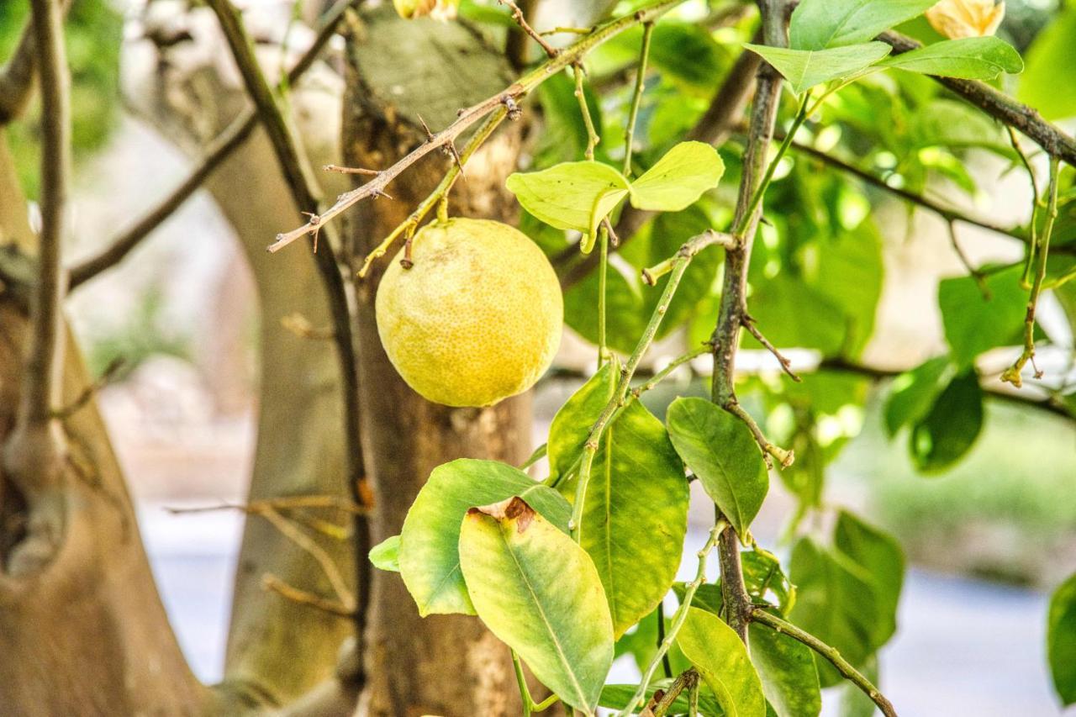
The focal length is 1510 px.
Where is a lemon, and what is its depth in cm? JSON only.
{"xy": [471, 313], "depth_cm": 57.9}
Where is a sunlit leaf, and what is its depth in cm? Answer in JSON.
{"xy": [539, 597], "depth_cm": 52.1}
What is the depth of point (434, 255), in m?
0.584
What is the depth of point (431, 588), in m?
0.515
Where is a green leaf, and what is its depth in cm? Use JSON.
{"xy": [635, 514], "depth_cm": 58.0}
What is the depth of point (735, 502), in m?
0.565
